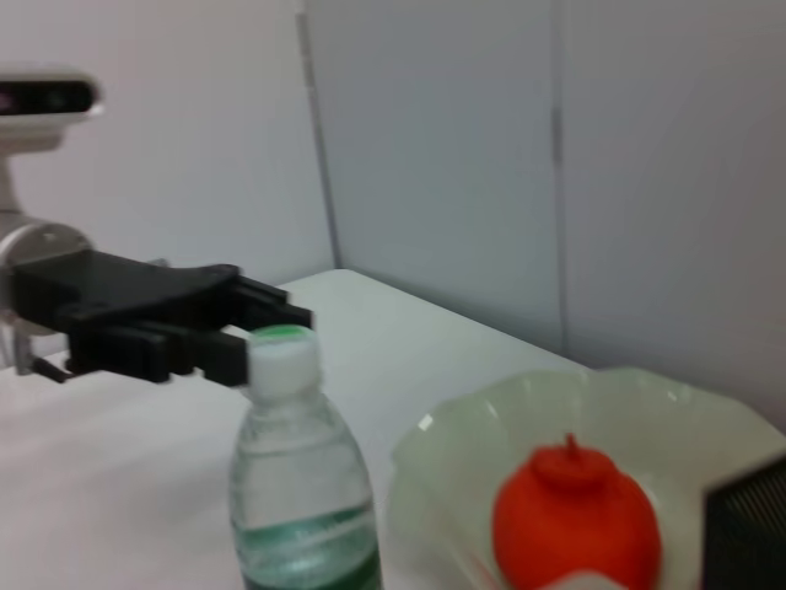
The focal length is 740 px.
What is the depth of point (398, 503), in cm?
40.5
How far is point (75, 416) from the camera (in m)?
0.669
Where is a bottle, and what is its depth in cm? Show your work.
Position in the image: (301, 504)
Endpoints: (231, 468), (360, 454)
Size in pixels = sqrt((360 - 231)**2 + (468 - 454)**2) = 130 px
Real size ~ 5.1 cm
Depth = focal length * real size / size in pixels = 740 * 5.1 / 130 = 29.0 cm
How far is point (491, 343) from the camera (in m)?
0.700
